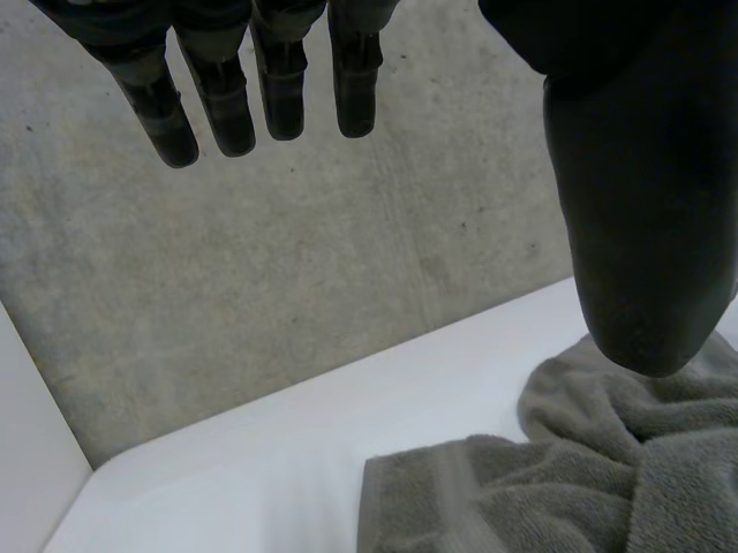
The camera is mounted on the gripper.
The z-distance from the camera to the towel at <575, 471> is 30.7 cm.
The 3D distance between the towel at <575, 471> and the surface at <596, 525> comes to 4.0 cm.
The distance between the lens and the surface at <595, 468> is 30.2 cm.
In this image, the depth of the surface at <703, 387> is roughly 36.0 cm.
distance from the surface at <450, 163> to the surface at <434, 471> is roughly 48.3 cm
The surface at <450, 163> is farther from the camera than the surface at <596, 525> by 44.9 cm.
